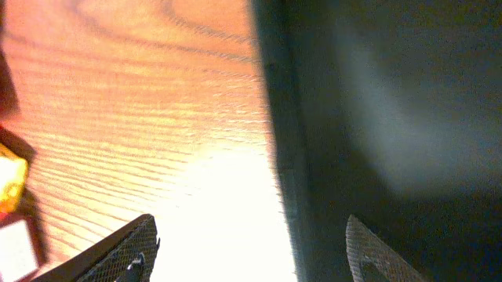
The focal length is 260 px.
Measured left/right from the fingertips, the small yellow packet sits 23.0cm to the left.
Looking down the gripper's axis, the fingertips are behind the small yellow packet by 14.0cm.
